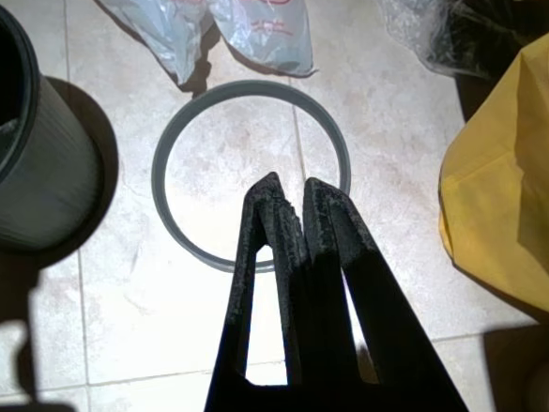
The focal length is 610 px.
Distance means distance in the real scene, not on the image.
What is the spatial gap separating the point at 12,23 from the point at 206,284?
37.3 centimetres

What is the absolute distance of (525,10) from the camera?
0.754 m

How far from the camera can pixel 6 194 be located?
564 mm

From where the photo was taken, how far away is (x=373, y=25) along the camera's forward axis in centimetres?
83.2

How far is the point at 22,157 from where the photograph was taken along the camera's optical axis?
1.823 feet

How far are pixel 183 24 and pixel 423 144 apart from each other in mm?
337

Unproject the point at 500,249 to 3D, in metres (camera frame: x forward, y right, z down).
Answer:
(0.671, 0.246, 0.048)

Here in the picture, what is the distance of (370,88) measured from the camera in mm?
812

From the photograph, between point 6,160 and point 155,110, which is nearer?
point 6,160

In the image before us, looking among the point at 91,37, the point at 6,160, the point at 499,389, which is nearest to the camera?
the point at 6,160

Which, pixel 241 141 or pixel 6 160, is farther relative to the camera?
pixel 241 141

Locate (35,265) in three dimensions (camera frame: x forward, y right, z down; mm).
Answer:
(790, -319, 79)

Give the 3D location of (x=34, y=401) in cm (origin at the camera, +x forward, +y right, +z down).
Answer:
(74.9, -30.6, 24.8)

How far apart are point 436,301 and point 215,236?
0.288 m

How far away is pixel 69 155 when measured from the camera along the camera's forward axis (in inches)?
26.30

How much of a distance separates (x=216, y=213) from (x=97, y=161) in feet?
0.556

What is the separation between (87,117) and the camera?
0.829 metres

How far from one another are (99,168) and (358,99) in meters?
0.354

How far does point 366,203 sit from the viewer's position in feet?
2.564

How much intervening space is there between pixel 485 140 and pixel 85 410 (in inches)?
22.33

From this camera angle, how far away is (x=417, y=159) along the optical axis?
788 millimetres

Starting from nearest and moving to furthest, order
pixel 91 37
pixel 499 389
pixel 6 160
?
pixel 6 160 < pixel 499 389 < pixel 91 37
